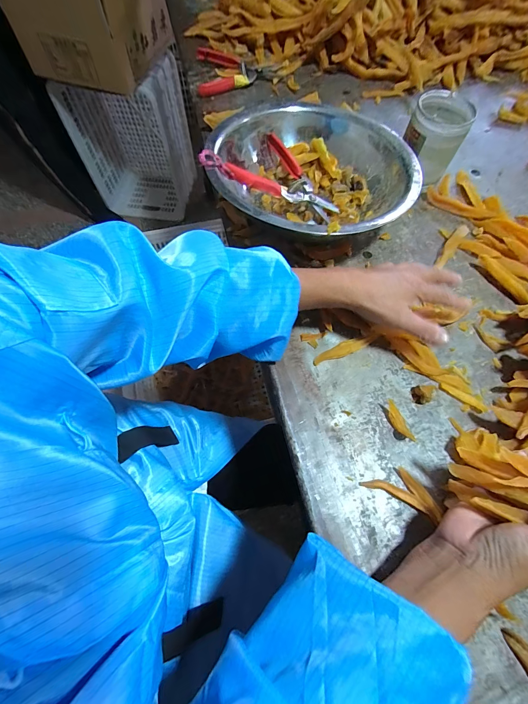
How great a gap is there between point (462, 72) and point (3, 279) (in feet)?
2.949

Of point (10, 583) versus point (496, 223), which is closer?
point (10, 583)

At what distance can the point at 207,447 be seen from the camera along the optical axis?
0.495m

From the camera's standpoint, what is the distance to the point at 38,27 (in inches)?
33.02

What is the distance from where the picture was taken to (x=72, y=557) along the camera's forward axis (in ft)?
0.582

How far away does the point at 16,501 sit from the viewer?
17.0 centimetres

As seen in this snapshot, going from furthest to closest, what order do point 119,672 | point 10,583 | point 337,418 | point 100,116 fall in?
point 100,116, point 337,418, point 119,672, point 10,583

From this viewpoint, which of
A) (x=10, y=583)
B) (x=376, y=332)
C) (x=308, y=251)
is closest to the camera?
(x=10, y=583)

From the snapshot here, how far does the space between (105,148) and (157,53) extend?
0.469m

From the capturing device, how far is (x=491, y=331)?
1.281 ft

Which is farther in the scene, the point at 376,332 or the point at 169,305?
the point at 376,332

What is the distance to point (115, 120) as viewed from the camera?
1.342 meters

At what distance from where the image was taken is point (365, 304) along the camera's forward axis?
31.9 centimetres

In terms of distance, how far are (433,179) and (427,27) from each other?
0.449 metres

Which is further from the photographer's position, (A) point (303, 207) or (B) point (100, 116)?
(B) point (100, 116)

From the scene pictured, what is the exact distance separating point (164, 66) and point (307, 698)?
156.3cm

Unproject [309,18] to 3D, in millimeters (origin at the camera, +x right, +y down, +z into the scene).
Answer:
(92, -672, 629)

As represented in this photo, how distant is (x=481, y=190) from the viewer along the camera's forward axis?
510 mm

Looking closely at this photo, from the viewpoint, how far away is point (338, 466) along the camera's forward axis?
0.314 metres

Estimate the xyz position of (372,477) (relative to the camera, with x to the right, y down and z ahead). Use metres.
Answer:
(0.109, 0.125, 0.312)

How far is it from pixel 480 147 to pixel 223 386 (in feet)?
2.941

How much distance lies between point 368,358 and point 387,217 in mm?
169

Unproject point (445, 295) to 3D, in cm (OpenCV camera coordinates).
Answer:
(20.2, -6.3, 34.6)
